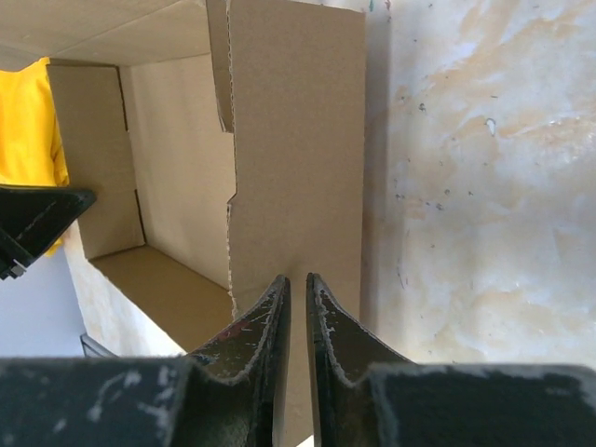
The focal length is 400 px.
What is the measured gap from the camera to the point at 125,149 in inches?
15.80

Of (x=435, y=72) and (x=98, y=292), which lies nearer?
(x=435, y=72)

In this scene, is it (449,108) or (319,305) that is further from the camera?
(449,108)

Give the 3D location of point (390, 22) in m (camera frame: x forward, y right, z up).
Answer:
(0.171, 0.040, 0.086)

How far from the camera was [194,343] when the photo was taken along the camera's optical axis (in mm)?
273

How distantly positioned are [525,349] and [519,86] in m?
0.102

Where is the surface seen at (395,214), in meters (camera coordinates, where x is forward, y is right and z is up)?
(0.191, 0.046, 0.004)

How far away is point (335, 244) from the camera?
171mm

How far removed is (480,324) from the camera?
0.171 metres

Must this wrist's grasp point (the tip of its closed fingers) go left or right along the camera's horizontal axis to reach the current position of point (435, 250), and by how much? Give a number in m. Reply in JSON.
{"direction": "right", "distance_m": 0.061}

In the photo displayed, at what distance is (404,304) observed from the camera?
198 mm

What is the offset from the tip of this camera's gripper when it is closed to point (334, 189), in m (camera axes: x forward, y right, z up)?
(0.015, 0.015, 0.035)

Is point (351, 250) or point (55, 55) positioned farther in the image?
point (55, 55)

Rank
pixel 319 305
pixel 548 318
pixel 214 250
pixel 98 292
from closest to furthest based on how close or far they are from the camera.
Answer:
pixel 319 305 → pixel 548 318 → pixel 214 250 → pixel 98 292

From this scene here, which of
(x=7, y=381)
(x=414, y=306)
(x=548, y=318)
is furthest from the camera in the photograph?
(x=414, y=306)

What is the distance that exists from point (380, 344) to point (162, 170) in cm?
32.0

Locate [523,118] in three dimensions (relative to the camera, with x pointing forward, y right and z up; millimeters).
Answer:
(141, 81, 37)

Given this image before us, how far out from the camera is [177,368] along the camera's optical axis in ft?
0.119

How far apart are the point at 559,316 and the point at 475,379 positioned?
0.142 meters

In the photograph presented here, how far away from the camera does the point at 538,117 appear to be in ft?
0.450

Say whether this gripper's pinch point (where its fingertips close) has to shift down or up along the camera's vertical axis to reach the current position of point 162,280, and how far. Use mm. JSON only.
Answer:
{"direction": "down", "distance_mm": 28}

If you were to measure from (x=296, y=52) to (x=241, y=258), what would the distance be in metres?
0.074

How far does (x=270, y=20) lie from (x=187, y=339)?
0.217m

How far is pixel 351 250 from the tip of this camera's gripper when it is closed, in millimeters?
39

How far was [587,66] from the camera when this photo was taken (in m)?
0.124

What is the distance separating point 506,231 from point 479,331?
0.047 m

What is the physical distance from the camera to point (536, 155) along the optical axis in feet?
0.459
